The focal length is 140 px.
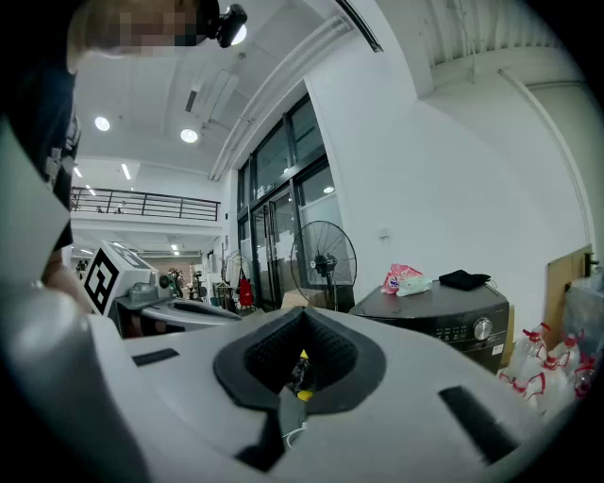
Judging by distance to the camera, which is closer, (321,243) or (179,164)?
(321,243)

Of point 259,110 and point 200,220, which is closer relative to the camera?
point 259,110

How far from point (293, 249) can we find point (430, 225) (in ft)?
6.33

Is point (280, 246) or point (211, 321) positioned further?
point (280, 246)

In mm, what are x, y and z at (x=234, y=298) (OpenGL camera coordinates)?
(-1585, -1383, -2959)

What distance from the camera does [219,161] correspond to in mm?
4033

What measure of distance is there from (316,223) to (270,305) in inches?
78.10

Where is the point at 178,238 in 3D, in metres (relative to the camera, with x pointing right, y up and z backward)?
(-4.248, 0.017, -3.955)

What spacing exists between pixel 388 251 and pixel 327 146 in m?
1.43

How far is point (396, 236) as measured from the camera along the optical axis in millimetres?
1095

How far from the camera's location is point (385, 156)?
3.754 feet

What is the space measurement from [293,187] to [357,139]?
1.39 metres

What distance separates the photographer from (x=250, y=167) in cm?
372.3

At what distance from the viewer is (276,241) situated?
9.387ft

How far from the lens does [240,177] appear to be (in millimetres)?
4210

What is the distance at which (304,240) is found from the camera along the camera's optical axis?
228.2 cm

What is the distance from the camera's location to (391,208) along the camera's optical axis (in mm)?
1133
